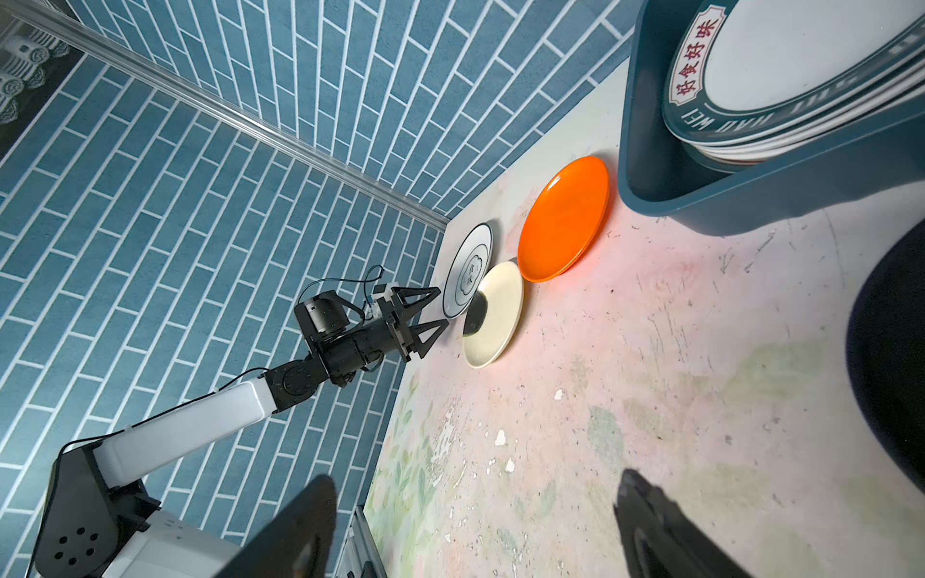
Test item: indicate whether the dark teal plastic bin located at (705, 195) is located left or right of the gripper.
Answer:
Right!
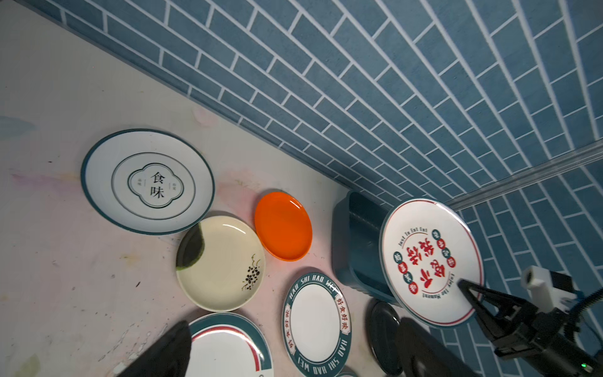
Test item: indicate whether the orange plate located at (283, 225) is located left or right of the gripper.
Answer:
Left!
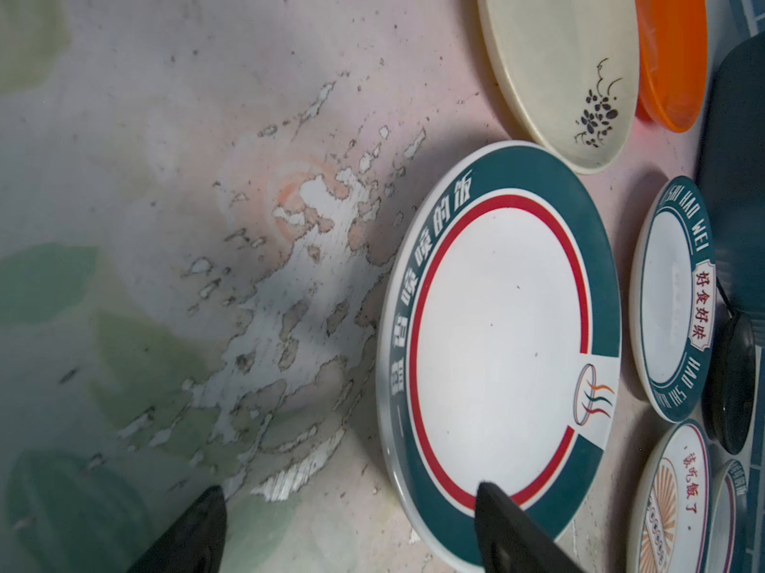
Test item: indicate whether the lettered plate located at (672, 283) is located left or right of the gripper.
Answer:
Right!
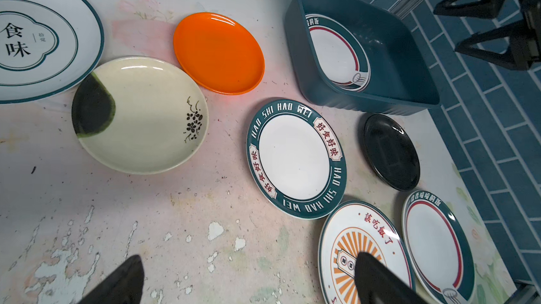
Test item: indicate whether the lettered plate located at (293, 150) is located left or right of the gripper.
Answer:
Right!
